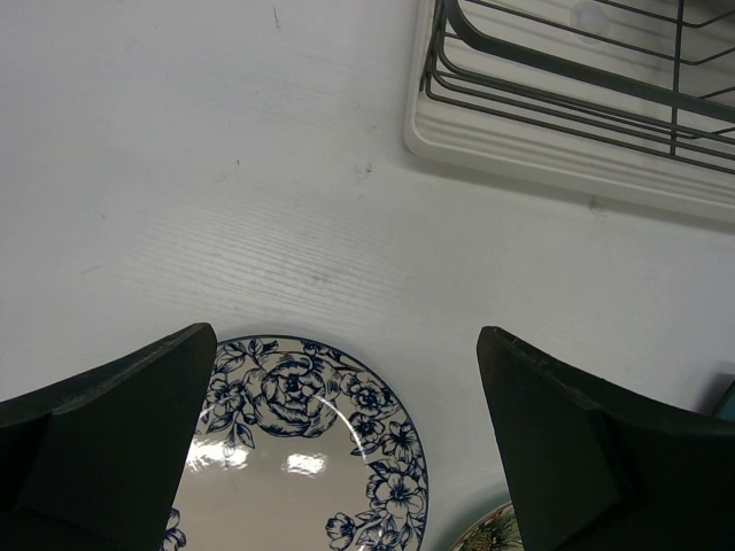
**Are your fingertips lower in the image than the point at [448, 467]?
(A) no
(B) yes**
A

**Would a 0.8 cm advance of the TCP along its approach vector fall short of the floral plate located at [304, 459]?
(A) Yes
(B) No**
A

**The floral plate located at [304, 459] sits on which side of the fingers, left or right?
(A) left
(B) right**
A

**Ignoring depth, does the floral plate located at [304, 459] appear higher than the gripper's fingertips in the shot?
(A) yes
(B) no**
B

